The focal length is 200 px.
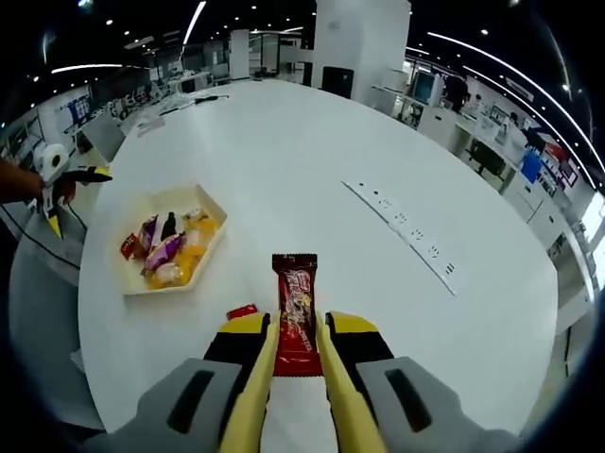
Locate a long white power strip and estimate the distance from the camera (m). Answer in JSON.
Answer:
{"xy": [407, 236], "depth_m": 0.301}

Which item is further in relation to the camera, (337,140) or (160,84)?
(160,84)

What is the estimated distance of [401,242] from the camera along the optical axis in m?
0.29

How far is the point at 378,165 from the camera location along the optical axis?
0.45 metres

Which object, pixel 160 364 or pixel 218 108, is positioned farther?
pixel 218 108

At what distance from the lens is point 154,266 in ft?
0.69

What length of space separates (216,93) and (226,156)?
1003 mm

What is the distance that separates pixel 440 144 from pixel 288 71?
18.021ft

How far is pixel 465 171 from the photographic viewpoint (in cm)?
51.6

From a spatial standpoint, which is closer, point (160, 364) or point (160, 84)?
point (160, 364)

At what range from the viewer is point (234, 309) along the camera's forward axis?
21.4cm

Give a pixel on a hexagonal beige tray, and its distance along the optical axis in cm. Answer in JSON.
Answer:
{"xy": [138, 281], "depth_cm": 21.2}

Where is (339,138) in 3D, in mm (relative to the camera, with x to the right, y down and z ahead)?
(118, -263, 536)

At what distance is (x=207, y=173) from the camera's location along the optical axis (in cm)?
39.0

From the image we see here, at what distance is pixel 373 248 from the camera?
283 millimetres

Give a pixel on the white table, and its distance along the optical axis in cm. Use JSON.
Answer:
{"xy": [284, 160], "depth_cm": 42.9}

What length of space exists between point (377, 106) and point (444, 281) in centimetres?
307.6

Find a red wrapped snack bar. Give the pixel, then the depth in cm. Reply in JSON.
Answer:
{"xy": [296, 304], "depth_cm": 13.1}

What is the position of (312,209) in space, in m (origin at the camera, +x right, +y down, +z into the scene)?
(0.021, -0.030, 0.330)

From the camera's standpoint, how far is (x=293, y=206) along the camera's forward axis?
33.2 cm

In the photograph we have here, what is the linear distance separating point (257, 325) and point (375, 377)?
0.06m
